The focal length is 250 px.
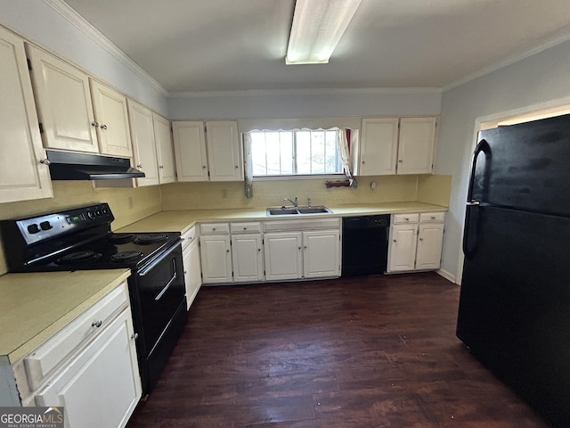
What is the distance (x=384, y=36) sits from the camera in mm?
1936

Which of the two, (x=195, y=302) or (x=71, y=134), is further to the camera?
(x=195, y=302)

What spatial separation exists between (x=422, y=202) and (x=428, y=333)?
204 centimetres

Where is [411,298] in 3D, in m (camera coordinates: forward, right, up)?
(2.84, 1.41, -0.94)

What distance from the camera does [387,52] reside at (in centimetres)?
223

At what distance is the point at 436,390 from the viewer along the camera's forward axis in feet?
5.49

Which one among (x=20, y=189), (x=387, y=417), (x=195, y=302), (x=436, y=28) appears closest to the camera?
(x=20, y=189)

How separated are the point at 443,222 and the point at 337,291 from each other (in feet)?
5.54

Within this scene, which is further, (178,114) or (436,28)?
(178,114)

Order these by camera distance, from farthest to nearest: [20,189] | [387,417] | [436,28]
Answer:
[436,28], [387,417], [20,189]

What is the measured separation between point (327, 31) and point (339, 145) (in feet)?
6.08

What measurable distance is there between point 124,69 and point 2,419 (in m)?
2.41

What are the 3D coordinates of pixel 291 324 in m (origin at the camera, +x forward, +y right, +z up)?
(2.42, 0.06, -1.04)

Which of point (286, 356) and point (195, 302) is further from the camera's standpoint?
point (195, 302)

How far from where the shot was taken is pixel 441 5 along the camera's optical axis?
1.58 meters

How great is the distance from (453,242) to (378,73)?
2.22 m

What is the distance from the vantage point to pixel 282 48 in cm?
212

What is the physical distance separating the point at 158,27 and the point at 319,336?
267 cm

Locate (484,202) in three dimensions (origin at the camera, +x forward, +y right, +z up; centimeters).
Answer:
(179, 140, 8)

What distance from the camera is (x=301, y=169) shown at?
3695 mm

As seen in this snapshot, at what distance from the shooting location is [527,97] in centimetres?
228

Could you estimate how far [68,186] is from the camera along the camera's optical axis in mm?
1908

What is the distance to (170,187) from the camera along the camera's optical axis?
354cm
